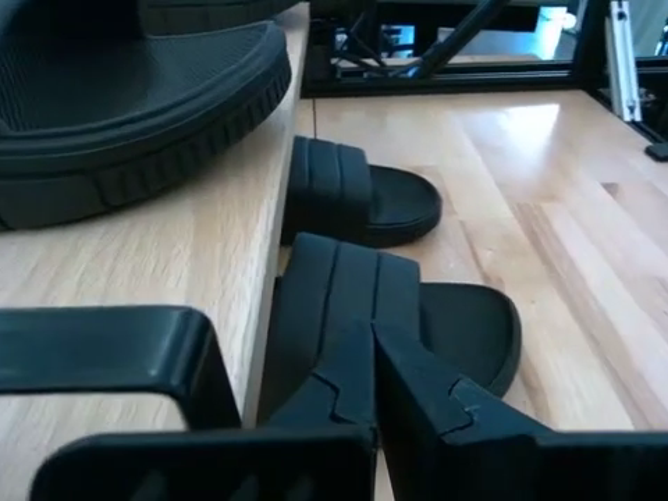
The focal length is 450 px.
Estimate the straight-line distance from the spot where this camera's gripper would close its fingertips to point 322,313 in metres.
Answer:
0.116

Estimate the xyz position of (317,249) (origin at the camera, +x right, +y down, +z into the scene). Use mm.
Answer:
(-9, 0, 252)

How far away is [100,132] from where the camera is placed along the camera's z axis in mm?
121

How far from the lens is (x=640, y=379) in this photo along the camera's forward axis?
24.8cm

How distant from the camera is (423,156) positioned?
472 millimetres

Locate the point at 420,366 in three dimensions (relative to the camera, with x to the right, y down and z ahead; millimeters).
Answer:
(15, 20, 77)

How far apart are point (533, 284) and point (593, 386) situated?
0.275 feet

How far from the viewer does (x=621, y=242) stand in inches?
13.60

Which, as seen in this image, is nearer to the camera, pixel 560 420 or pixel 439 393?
pixel 439 393

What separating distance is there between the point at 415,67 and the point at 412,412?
2.044 feet

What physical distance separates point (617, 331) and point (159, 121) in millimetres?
282

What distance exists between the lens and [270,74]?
16.0 cm

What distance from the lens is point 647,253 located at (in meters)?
0.334

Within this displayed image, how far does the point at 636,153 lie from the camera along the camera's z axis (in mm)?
459

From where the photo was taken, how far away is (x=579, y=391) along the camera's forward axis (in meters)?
0.244

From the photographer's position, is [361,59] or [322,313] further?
[361,59]

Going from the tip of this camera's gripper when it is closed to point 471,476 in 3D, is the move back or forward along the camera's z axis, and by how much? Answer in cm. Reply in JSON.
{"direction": "back", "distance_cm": 6.0}

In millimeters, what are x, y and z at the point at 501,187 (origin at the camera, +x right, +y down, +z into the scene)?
(154, -58, 417)

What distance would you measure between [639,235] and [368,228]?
0.213 metres

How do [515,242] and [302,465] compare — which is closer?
[302,465]

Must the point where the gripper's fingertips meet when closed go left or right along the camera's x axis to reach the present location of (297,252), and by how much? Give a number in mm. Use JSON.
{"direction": "left", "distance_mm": 30}

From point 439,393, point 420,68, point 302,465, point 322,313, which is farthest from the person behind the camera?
point 420,68

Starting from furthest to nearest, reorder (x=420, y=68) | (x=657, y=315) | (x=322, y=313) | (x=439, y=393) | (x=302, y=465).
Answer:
(x=420, y=68) → (x=657, y=315) → (x=322, y=313) → (x=439, y=393) → (x=302, y=465)

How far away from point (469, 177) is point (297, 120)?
0.235m

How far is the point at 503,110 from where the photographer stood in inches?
22.22

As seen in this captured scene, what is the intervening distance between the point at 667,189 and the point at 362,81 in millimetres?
380

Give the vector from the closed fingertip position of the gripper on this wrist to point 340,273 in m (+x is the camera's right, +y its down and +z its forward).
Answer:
(-0.006, -0.008, 0.131)
